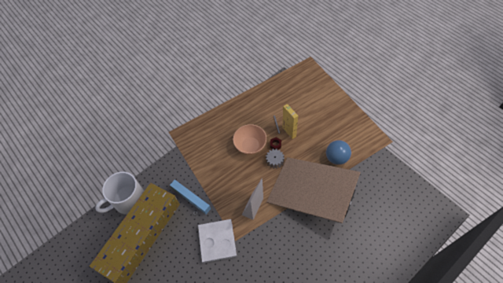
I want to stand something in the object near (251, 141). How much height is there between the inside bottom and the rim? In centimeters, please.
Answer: 3
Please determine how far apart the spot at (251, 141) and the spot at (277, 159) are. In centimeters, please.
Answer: 10
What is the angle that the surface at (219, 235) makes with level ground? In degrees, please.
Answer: 1
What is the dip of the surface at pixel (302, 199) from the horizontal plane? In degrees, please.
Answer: 19
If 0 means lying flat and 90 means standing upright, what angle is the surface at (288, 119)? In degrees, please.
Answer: 90
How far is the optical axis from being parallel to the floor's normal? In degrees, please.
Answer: 30
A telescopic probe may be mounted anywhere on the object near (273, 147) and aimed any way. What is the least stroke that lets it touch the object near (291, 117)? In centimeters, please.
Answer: 3
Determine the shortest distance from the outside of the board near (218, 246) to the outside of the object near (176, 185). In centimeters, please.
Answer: 3
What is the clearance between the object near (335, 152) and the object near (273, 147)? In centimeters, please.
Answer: 12
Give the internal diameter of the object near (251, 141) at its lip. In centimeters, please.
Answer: 9
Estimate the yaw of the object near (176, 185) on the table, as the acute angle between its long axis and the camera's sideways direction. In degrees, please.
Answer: 37
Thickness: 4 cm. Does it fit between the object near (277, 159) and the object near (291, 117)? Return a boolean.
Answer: true
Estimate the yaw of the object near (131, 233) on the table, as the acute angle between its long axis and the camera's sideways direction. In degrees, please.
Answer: 61
